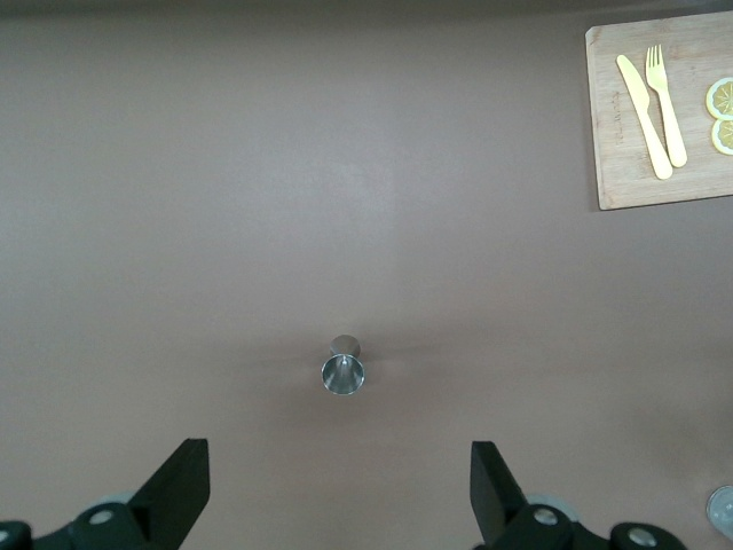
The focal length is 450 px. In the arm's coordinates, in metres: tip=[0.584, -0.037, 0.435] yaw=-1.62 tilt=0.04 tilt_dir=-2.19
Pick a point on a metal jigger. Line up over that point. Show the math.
Metal jigger: at (341, 372)
Going straight down, the gripper lands at: (352, 290)
Offset right in the image ≈ -0.013 m
Offset up in the image ≈ -0.080 m
Image right, in the arm's axes = (cos(yaw), sin(yaw)) = (cos(-1.62), sin(-1.62)) = (-0.049, -0.999)
Image up, in the arm's axes = (-sin(yaw), cos(yaw)) = (0.999, -0.049)
Move = offset right × image right + offset up × image up = -0.013 × (-0.049, -0.999) + (-0.080) × (0.999, -0.049) = (-0.079, 0.017) m
Goal = tip + move = (0.584, -0.037) + (-0.079, 0.017) = (0.505, -0.020) m
Length of the move = √((-0.079)² + 0.017²) = 0.081 m
Lined up before moving (within 0.02 m)? 0.081 ≥ 0.02, so no
